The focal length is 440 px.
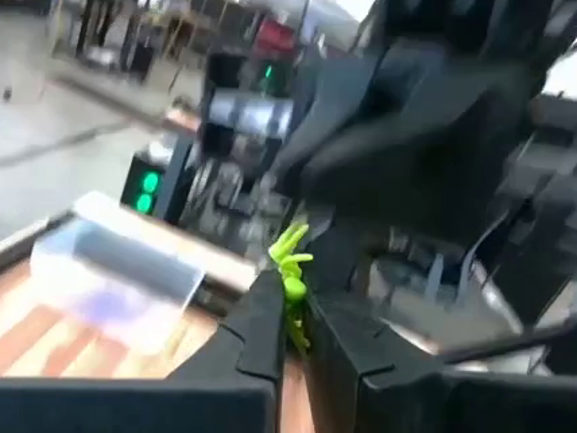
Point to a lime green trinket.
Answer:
(289, 275)

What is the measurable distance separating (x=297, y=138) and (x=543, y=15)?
0.365 ft

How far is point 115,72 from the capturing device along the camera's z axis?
5386 millimetres

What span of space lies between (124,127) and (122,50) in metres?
1.76

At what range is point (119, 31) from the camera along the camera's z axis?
5.16 m

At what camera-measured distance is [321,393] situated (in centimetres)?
8.0

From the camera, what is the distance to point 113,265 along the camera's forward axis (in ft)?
1.92

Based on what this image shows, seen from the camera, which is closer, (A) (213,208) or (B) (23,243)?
(B) (23,243)

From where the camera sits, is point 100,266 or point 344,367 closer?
point 344,367

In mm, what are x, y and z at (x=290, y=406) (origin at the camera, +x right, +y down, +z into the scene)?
(1, 224, 515)

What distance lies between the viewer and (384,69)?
15.8 cm

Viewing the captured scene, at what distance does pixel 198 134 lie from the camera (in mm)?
205

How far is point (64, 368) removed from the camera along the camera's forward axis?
0.42 meters

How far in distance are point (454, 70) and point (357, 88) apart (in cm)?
3.1

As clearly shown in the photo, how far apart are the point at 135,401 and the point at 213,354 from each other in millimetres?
31

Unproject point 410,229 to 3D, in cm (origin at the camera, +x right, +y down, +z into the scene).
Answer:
(3.7, 0.4, 13.6)

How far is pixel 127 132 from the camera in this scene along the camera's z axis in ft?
12.88

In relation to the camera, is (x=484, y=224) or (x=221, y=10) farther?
(x=221, y=10)
